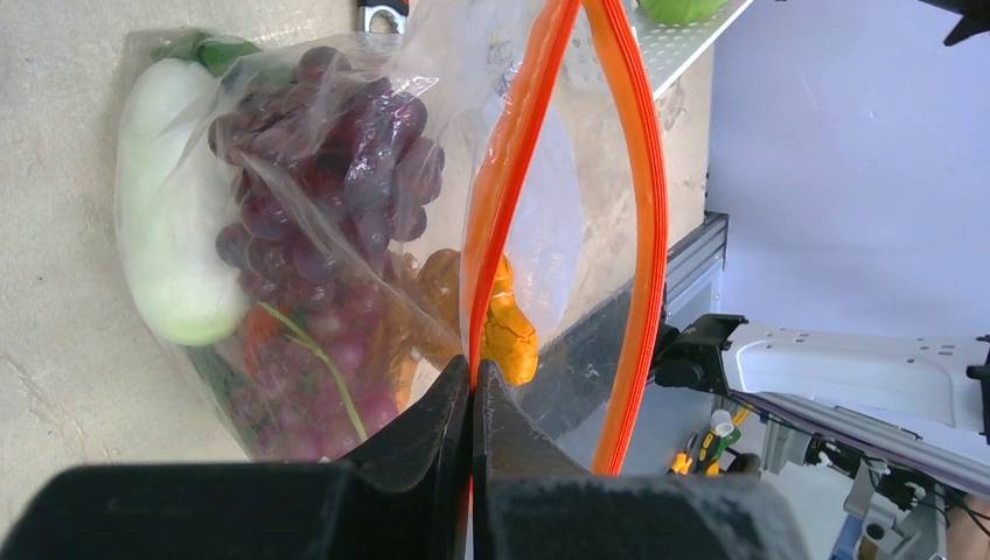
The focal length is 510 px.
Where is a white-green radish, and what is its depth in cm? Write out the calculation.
Location: (176, 209)
Opposite edges: (162, 60), (190, 344)
Size in pixels = √((190 − 162)² + (344 − 60)²) = 285 px
Actual size ≈ 13.4 cm
Depth = focal length × actual size / size in pixels = 510 × 13.4 / 285 = 24.0 cm
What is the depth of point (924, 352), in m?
0.403
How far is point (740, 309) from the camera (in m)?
0.836
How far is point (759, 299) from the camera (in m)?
0.806
